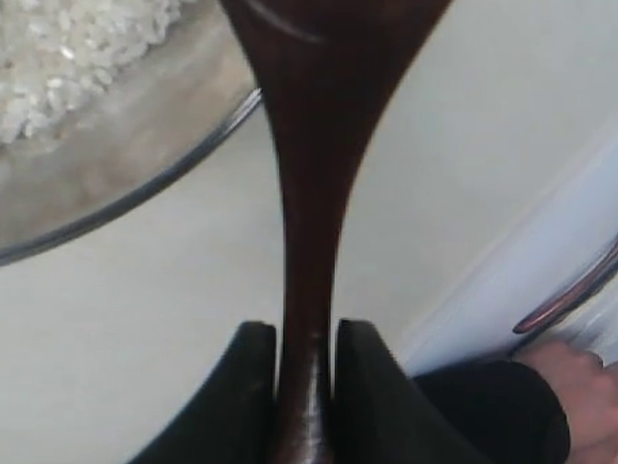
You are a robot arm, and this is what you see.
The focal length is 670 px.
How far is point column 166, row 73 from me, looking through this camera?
138 millimetres
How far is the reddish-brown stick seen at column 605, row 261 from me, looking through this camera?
558 millimetres
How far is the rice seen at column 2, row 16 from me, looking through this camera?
121 millimetres
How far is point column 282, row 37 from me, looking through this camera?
77 millimetres
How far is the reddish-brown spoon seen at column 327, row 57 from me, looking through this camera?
78 millimetres
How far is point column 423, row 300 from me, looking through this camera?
436 millimetres
